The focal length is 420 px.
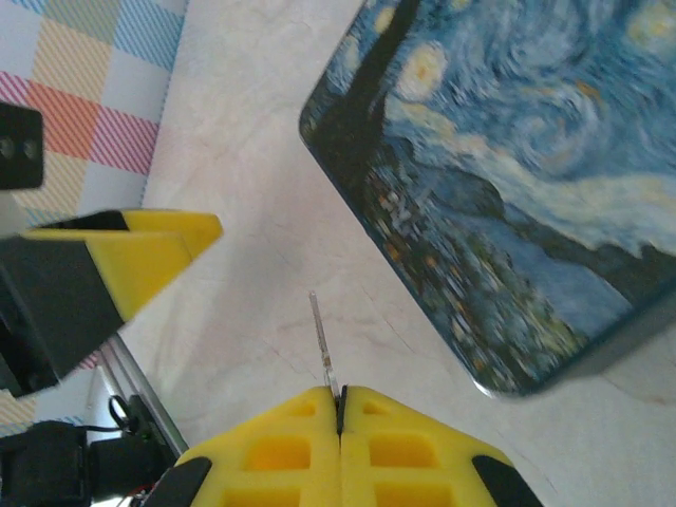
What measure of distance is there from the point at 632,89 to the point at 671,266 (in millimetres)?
47

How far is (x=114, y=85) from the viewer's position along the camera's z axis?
632 mm

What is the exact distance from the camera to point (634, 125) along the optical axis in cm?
10.6

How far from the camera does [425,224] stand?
0.151 metres

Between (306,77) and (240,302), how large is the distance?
0.209m

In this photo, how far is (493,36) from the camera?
0.140 m

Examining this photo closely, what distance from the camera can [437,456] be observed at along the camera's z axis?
65 mm

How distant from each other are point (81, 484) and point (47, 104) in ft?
1.654

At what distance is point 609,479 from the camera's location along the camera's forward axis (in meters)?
0.161

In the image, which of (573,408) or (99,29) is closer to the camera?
(573,408)

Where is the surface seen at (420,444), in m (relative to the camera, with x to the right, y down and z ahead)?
(0.015, 0.033, 0.071)

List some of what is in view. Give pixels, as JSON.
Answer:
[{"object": "key", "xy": [323, 340]}]

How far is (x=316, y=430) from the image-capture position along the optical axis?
72mm

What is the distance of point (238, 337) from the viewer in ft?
1.245

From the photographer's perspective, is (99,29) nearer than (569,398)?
No

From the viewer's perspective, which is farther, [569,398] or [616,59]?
[569,398]

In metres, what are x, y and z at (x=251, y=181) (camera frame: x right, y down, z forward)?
(-0.078, -0.071, 0.400)

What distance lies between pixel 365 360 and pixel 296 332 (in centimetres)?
7.5
